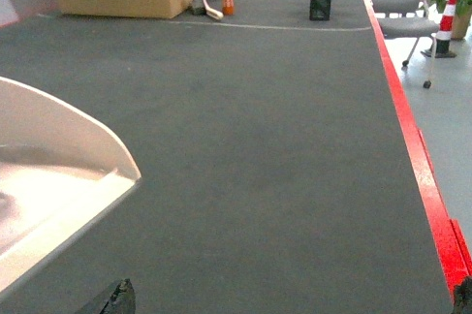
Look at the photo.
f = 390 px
Measured from the fingertips, the red edge strip @ [456, 260] is 43cm away.
